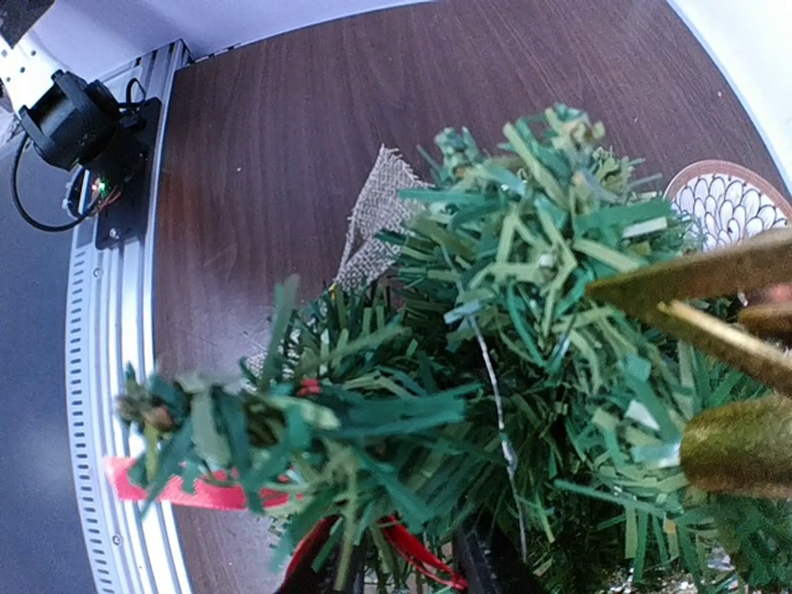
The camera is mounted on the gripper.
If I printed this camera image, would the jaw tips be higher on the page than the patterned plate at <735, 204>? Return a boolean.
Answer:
false
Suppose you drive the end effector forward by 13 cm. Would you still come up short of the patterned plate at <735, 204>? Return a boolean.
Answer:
true
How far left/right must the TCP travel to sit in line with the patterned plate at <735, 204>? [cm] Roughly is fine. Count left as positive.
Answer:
-33
